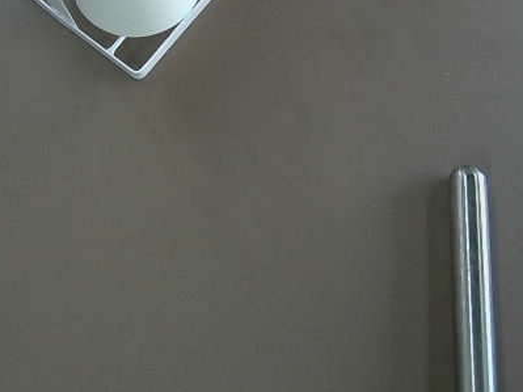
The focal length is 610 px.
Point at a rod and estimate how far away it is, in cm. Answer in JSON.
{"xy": [468, 185], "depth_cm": 40.4}
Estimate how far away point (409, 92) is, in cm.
43.6
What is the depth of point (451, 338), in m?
0.40
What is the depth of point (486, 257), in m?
0.39
